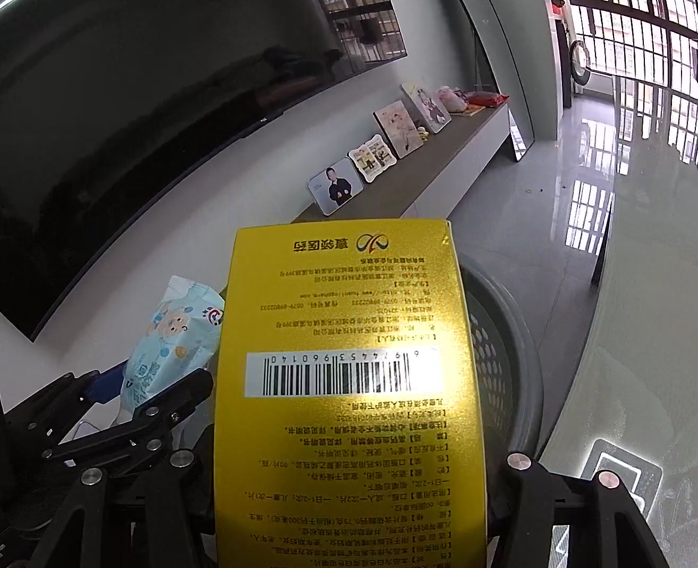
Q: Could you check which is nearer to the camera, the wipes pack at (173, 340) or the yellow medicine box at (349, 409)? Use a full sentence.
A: Of the wipes pack at (173, 340) and the yellow medicine box at (349, 409), the one in front from the camera's view is the yellow medicine box.
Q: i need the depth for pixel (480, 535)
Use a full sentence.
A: From where the picture was taken, pixel (480, 535) is about 5.4 cm away.
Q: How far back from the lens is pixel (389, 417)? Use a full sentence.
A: From the look of it, pixel (389, 417) is 7.1 cm from the camera.
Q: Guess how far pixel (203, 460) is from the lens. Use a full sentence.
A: The range from the camera to pixel (203, 460) is 7.4 cm.
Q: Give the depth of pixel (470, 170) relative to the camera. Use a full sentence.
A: In this image, the depth of pixel (470, 170) is roughly 119.5 cm.
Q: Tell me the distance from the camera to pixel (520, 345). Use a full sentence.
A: From the look of it, pixel (520, 345) is 16.1 cm from the camera.
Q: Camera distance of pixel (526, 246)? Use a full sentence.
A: From the look of it, pixel (526, 246) is 119.0 cm from the camera.
